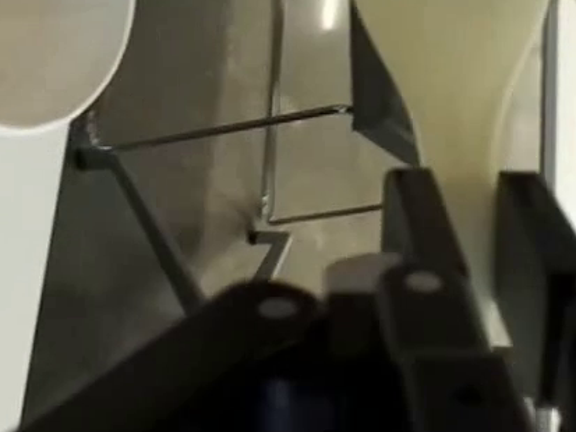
Query: distance camera the spot at column 274, row 153
Result: Estimated at 1.916 m.
Query: Along the viewing direction, how far away is the spot at column 36, row 389?
Result: Roughly 1.375 m.
Query: Compute the depth of the spot at column 24, row 356 in camera coordinates.
Result: Maybe 0.386 m.
